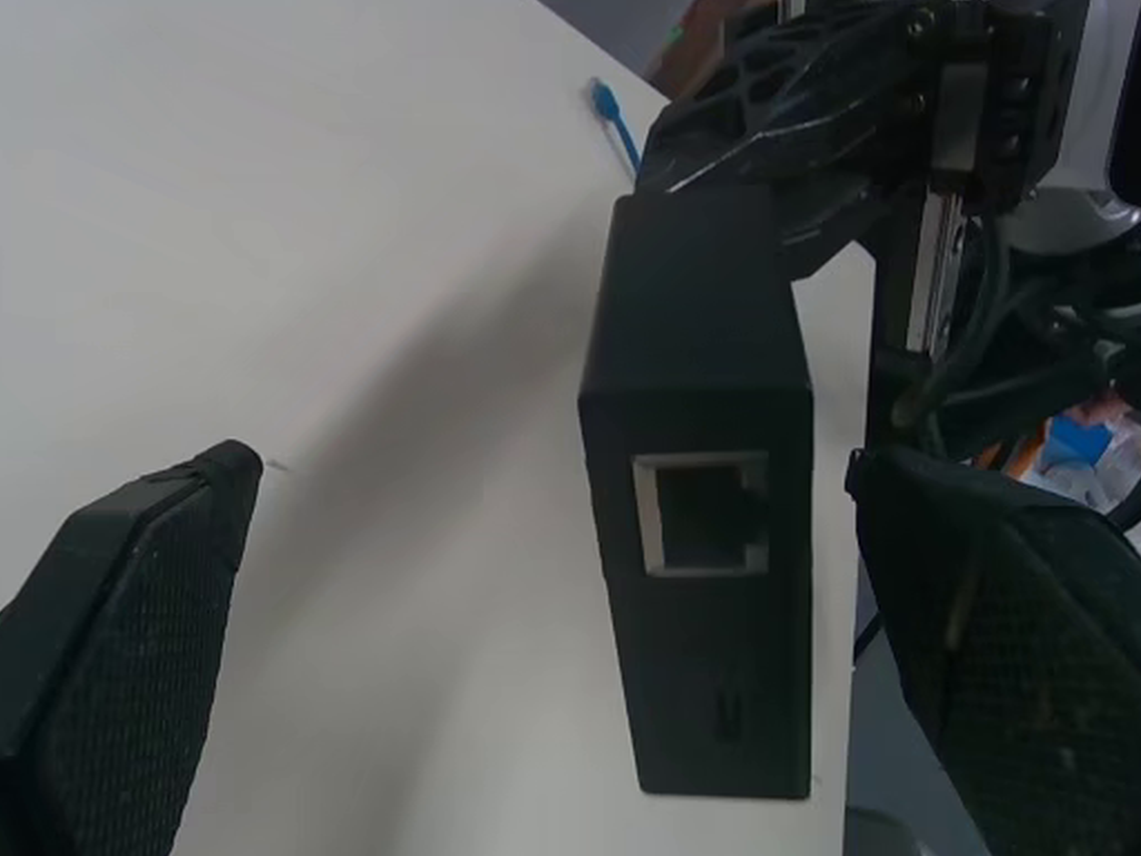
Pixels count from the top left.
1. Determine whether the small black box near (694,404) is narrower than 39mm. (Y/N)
Y
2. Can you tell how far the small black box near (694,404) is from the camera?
72mm
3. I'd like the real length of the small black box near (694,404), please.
65mm
